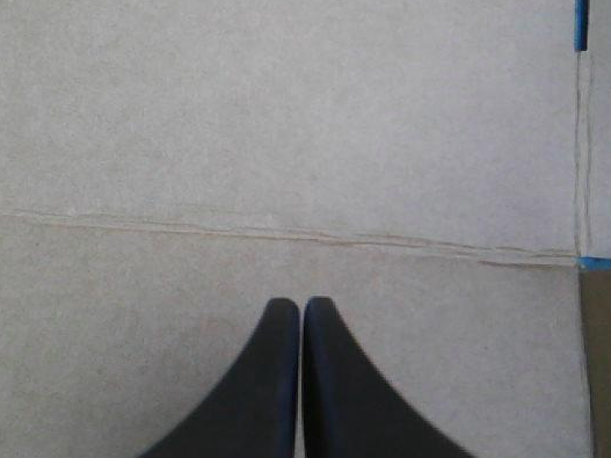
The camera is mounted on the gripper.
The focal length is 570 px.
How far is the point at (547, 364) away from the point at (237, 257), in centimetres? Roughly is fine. roughly 9cm
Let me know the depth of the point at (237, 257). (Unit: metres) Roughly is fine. roughly 0.18m
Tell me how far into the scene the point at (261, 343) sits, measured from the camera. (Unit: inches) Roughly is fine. roughly 4in
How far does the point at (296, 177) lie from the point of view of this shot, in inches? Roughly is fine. roughly 7in
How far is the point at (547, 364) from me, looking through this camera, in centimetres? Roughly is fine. roughly 17cm
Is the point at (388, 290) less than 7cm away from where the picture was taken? no
